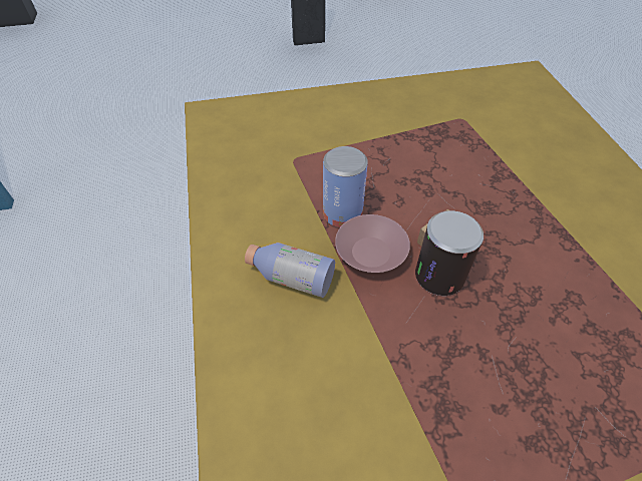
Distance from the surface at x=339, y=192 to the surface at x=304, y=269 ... 5 inches
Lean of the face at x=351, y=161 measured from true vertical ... 90°
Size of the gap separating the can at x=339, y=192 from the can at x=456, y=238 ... 5 inches
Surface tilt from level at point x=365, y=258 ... 0°
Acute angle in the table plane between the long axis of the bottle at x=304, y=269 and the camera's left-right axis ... 21°
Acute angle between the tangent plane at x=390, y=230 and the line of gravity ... 47°
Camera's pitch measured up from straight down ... 39°
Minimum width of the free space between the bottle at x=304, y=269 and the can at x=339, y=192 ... 3 inches
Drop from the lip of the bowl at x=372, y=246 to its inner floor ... 1 inch
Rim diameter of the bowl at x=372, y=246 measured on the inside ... 4 inches
